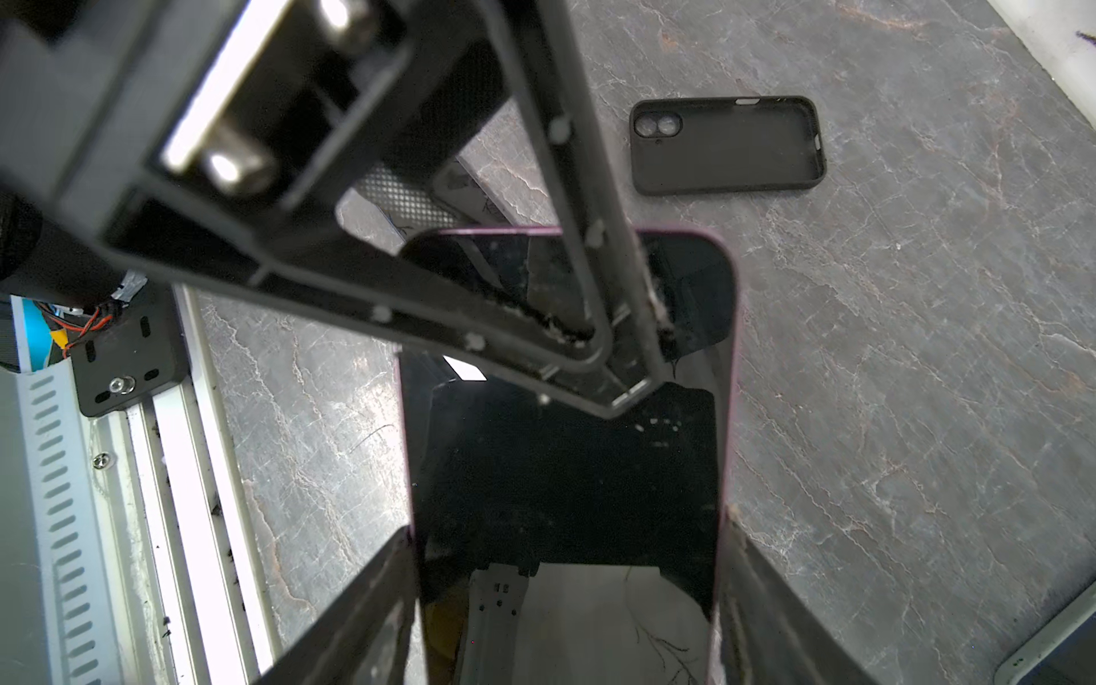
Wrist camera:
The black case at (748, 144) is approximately 7.8 centimeters in width.
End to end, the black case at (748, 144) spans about 15.2 centimeters.
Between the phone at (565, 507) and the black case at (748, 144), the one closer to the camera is the phone.
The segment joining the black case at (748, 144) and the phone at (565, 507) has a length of 32.2 centimeters.
